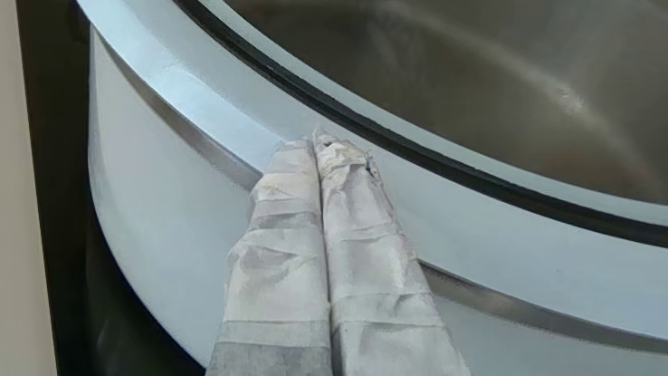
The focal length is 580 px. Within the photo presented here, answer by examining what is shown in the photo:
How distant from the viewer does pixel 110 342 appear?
0.713 feet

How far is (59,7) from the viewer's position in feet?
1.12

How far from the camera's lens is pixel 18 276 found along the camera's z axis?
0.22 m

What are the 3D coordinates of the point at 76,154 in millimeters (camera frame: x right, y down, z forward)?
(-123, -16, 265)

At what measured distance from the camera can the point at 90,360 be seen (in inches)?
8.29

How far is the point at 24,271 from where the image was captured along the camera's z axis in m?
0.22

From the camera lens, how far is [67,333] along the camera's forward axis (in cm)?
21.4

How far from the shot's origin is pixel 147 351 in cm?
22.0

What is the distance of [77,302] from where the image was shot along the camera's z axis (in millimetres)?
223

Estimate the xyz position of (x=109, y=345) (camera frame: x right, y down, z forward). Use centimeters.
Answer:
(-8.7, 6.1, 21.6)

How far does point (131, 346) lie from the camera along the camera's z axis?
21.9 cm
